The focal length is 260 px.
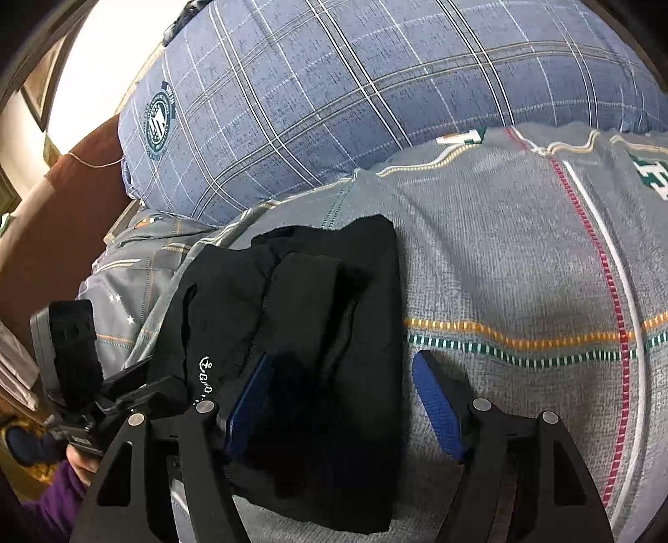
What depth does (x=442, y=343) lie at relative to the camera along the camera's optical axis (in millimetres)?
117

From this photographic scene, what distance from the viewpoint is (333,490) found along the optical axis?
8.9 centimetres

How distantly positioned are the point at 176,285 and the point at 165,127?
334 mm

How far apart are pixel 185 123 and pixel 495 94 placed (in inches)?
19.89

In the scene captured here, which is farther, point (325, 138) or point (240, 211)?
point (240, 211)

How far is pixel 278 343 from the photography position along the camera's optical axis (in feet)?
0.409

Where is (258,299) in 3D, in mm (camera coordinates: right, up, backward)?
(-46, -6, -138)

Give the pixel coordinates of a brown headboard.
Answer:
(54, 201)

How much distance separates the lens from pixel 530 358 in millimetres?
92

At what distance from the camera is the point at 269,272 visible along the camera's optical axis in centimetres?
14.5

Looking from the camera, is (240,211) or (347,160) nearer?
(347,160)

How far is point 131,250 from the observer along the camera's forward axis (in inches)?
16.36

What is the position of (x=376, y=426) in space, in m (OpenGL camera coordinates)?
(0.016, -0.061, -0.101)

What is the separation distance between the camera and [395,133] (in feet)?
0.970

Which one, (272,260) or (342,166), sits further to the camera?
(342,166)

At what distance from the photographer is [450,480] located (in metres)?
0.079

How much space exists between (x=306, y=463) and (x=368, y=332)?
0.234ft

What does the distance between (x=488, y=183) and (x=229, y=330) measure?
0.211 m
